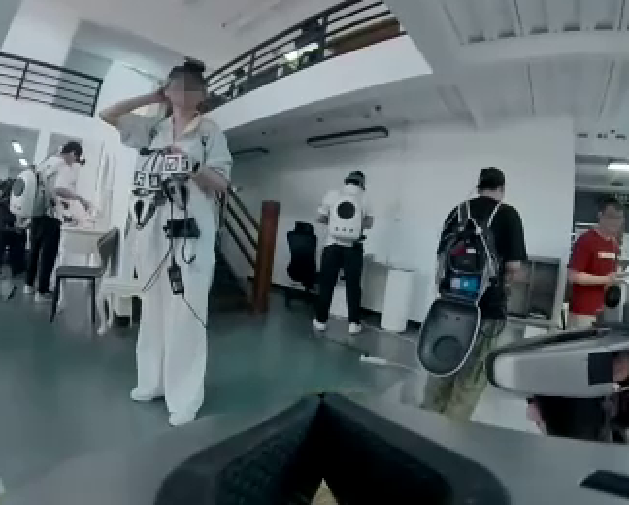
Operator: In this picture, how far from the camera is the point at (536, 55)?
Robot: Roughly 1.63 m.
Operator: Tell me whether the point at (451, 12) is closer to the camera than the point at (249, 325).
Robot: Yes.
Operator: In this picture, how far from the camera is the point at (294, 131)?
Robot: Roughly 4.30 m.
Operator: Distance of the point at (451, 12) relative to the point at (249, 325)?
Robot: Roughly 3.15 m.
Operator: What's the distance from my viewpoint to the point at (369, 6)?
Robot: Roughly 2.65 m.
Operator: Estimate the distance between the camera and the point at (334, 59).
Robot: Roughly 2.78 m.
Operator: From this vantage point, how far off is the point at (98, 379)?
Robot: Roughly 1.34 m.
